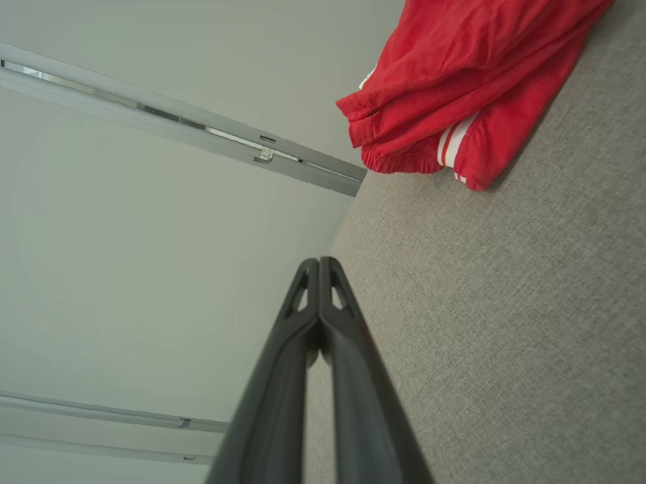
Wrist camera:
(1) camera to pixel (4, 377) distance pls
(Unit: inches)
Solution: 31.5 in from the camera.
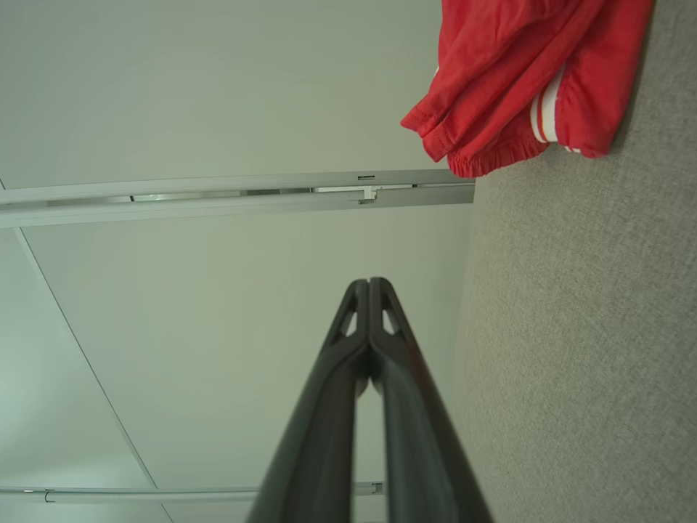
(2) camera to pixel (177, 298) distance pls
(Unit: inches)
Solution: 30.8 in from the camera.
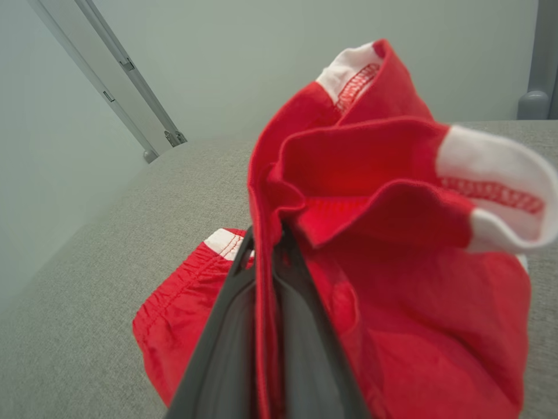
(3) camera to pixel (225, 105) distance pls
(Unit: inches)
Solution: 30.4 in from the camera.
